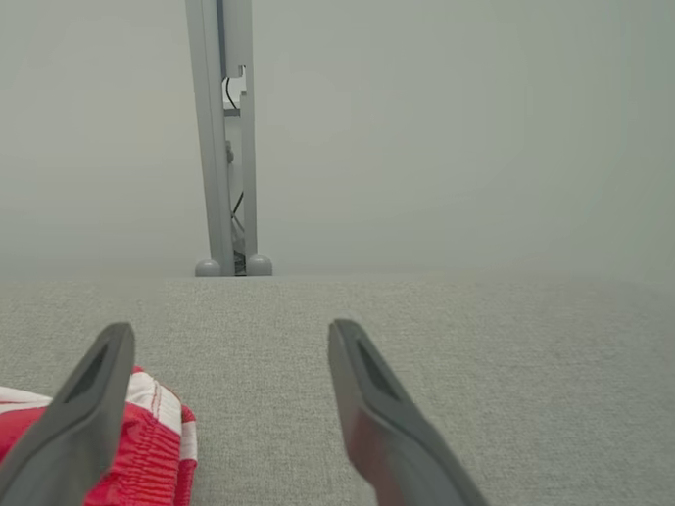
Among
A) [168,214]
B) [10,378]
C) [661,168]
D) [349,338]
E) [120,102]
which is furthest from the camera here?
[661,168]

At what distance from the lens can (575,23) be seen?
0.648 meters

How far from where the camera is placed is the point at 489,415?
0.275m

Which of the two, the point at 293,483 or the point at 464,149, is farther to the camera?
the point at 464,149

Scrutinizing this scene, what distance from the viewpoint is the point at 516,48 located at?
0.649 metres

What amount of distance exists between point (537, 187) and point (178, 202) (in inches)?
19.20

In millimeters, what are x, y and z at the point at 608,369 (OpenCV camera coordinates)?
(160, 71, 326)

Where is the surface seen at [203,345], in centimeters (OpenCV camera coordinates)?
(-8.7, 6.0, 30.6)

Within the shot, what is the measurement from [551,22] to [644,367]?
460 millimetres

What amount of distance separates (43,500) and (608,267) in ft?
2.813

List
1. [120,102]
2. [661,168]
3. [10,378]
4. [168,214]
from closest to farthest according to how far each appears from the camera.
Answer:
1. [10,378]
2. [120,102]
3. [168,214]
4. [661,168]

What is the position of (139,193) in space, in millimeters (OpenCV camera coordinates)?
(-273, -86, 641)

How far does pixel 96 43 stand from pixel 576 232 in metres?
0.693

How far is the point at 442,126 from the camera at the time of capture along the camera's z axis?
26.62 inches

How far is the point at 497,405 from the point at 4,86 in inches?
25.30

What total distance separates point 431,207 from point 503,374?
43.5 centimetres

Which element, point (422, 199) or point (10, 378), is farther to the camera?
point (422, 199)

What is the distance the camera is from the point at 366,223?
72.3 cm

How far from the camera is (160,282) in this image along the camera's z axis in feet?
1.287

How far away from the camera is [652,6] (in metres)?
0.653

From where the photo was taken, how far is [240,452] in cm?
22.8

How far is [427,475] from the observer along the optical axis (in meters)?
0.070

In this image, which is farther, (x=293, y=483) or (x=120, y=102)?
(x=120, y=102)
